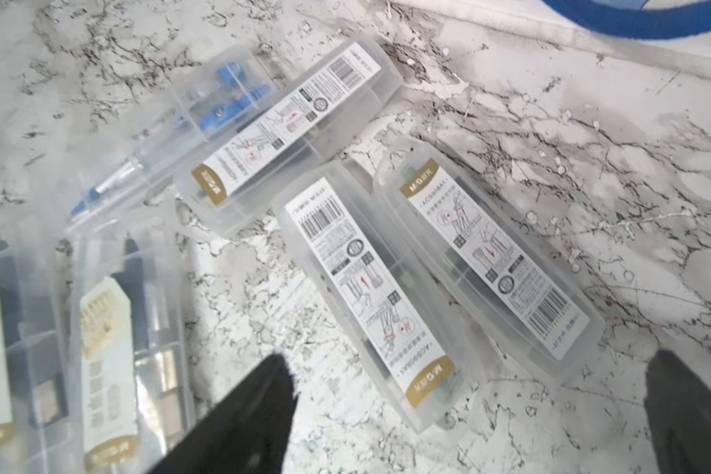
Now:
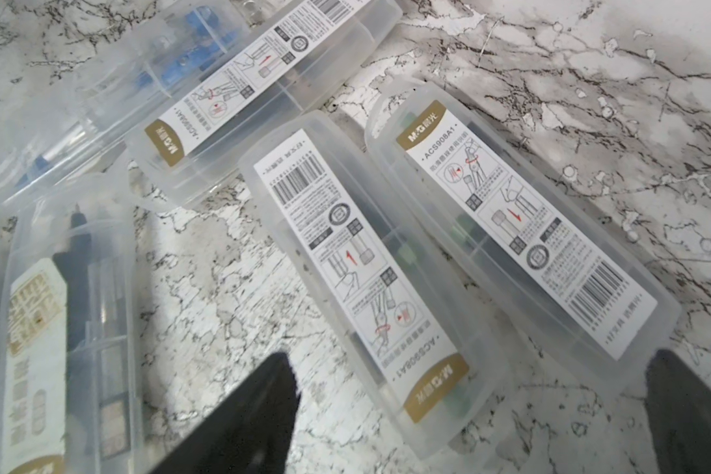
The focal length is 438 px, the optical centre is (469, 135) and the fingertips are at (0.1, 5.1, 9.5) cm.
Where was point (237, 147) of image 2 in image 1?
[269, 189]
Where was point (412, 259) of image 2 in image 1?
[411, 283]
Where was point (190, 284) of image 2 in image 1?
[226, 299]
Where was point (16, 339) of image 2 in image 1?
[89, 344]
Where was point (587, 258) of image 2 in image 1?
[542, 286]
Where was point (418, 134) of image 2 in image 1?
[417, 185]
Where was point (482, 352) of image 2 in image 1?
[462, 355]
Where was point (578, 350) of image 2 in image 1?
[533, 353]
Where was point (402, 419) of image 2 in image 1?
[404, 404]
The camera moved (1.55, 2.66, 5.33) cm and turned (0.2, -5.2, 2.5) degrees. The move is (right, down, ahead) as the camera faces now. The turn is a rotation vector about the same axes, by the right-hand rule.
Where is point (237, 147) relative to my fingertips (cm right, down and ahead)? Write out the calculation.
In image 1: (269, 189)
Lens distortion: small
Without the rotation = (269, 189) rotated by (-0.2, 5.2, -2.5) degrees = (318, 196)
Parallax in x = 318 - 237 = 81 px
Pixels from centre = 318 - 469 = -151 px
Depth = (focal length × move right - pixels from centre × move ahead) / parallax = (438 × 1.55 - (-151) × 5.33) / 81 = (678.9 - (-804.83)) / 81 = 1483.73 / 81 = 18.3 cm
Right of the camera = (x - centre x) × depth / focal length = (237 - 469) × 18.3 / 438 = -9.7 cm
Down from the camera = (y - centre y) × depth / focal length = (147 - 135) × 18.3 / 438 = 0.5 cm
Offset = (right, down, depth) - fingertips = (-9.7, 0.5, 18.3) - (0.1, 5.1, 9.5) = (-9.8, -4.6, 8.8) cm
Between the fingers? no
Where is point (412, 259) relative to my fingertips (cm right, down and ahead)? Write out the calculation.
In image 1: (411, 283)
Lens distortion: small
Without the rotation = (411, 283) rotated by (-0.2, 5.2, -2.5) degrees = (458, 285)
Parallax in x = 458 - 412 = 46 px
Pixels from centre = 458 - 469 = -11 px
Depth = (focal length × move right - pixels from centre × move ahead) / parallax = (438 × 1.55 - (-11) × 5.33) / 46 = (678.9 - (-58.63)) / 46 = 737.53 / 46 = 16.0 cm
Right of the camera ≈ -2.1 cm
Down from the camera ≈ 4.2 cm
Offset = (right, down, depth) - fingertips = (-2.1, 4.2, 16.0) - (0.1, 5.1, 9.5) = (-2.2, -0.9, 6.5) cm
Between the fingers? no
